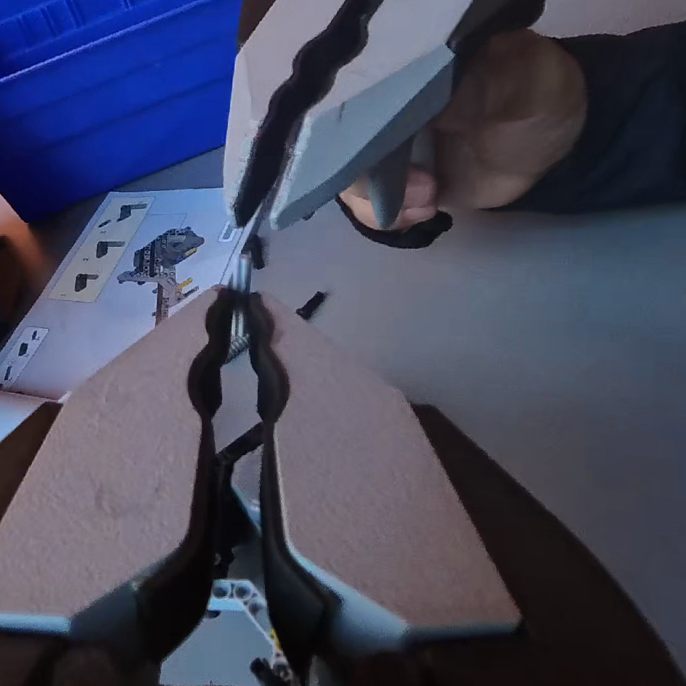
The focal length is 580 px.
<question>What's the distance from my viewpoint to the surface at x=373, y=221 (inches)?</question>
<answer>10 inches</answer>
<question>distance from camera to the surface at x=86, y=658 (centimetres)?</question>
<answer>6 centimetres</answer>
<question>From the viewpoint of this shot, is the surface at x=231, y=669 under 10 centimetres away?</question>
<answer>no</answer>
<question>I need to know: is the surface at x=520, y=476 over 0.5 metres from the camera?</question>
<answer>no</answer>
